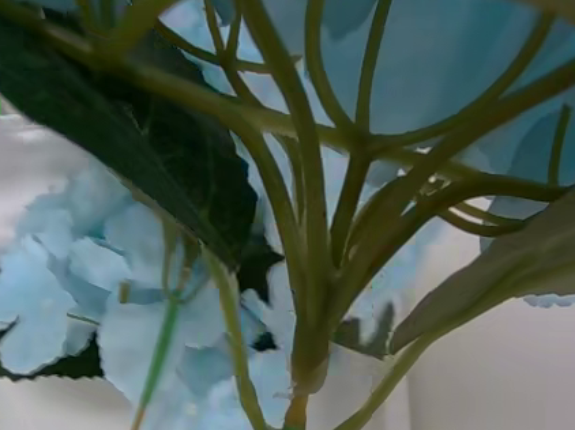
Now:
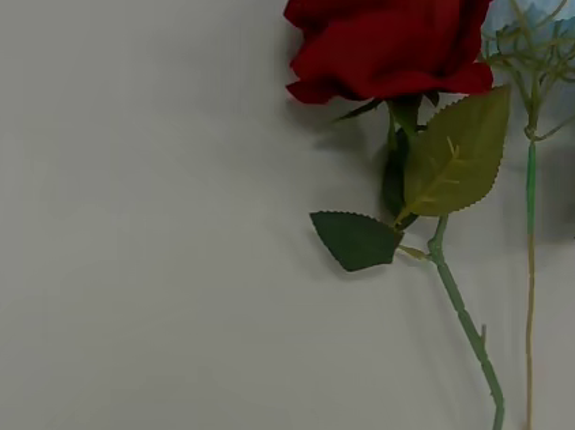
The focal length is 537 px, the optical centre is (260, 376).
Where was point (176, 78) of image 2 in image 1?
out of view
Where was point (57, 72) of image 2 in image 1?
out of view
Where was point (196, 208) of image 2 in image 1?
out of view
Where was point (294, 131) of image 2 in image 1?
out of view
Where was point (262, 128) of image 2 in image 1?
out of view
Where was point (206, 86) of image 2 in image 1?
out of view
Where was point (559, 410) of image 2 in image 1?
out of view
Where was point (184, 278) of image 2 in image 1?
out of view
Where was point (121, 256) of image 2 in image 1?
out of view
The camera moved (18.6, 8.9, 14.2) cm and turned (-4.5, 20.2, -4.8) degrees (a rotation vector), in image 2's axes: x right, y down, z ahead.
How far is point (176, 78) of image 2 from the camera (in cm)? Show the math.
Match in image 1: out of view, so can't triangulate
Depth by eye ≈ 24.0 cm
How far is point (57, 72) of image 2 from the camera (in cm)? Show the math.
Match in image 1: out of view, so can't triangulate
Depth by eye ≈ 22.5 cm
